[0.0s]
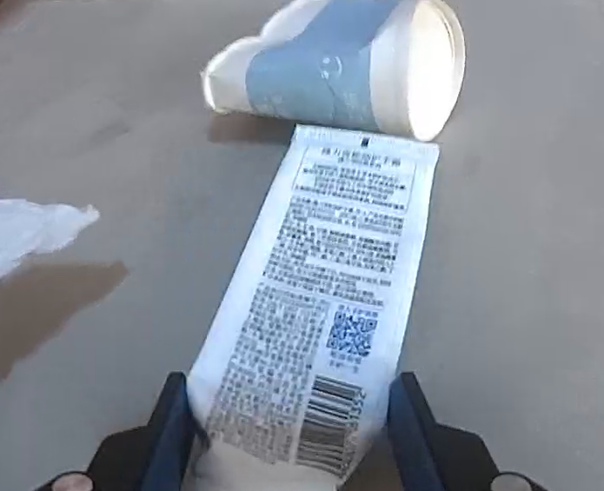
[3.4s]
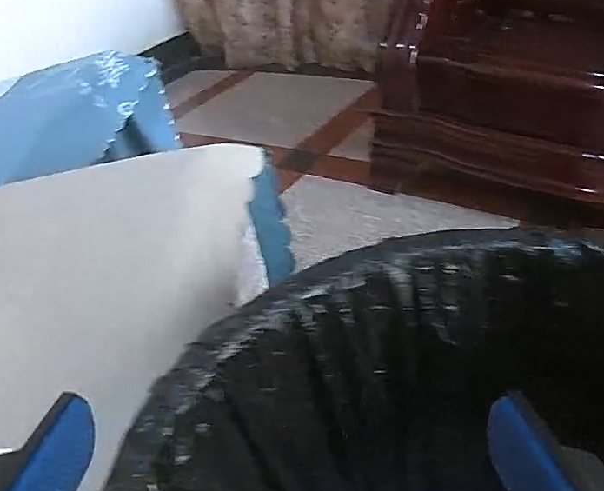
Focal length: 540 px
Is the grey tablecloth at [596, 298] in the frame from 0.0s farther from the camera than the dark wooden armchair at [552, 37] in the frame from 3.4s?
no
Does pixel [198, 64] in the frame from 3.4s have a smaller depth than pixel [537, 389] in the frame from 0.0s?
no
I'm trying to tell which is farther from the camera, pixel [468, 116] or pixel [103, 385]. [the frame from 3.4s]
pixel [468, 116]
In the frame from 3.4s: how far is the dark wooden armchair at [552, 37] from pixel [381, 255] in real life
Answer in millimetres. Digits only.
1164
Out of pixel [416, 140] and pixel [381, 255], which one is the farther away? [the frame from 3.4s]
pixel [416, 140]
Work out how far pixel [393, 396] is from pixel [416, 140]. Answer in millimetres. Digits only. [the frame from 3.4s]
953
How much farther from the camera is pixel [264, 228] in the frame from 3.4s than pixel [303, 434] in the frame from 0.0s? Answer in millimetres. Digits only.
465
